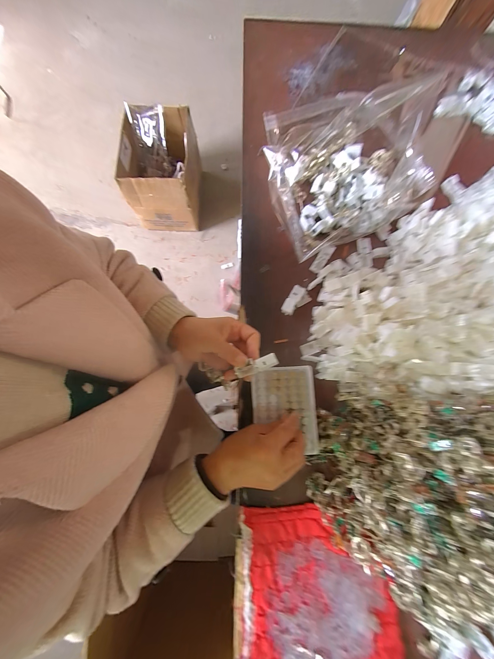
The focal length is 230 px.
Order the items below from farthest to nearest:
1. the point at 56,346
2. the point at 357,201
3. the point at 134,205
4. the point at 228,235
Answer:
the point at 228,235 > the point at 134,205 > the point at 357,201 > the point at 56,346

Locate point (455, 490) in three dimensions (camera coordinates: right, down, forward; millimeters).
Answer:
(244, 188, 268)

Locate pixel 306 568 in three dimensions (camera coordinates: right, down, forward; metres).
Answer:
(0.085, 0.343, 0.329)

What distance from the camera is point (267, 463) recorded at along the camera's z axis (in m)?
0.266

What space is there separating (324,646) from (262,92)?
3.120ft

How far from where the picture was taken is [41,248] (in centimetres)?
20.6

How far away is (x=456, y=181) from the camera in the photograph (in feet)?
1.425

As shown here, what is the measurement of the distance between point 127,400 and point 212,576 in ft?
3.318

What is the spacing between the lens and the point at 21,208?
196mm

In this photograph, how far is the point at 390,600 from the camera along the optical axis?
326mm

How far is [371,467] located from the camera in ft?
1.059

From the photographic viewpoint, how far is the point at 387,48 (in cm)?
48.5

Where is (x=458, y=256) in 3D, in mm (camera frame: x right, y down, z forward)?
(329, -113, 356)

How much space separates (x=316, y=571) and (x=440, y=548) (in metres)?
0.166

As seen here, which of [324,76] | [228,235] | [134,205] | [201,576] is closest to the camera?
[324,76]

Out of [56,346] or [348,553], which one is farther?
[348,553]

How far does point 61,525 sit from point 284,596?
0.326 m

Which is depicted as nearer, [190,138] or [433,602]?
[433,602]

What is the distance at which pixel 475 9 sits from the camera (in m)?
0.803

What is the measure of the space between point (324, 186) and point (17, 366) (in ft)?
1.564

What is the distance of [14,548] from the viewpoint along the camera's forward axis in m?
0.159

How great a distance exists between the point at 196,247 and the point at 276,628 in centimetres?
124.5

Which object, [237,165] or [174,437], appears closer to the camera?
[174,437]
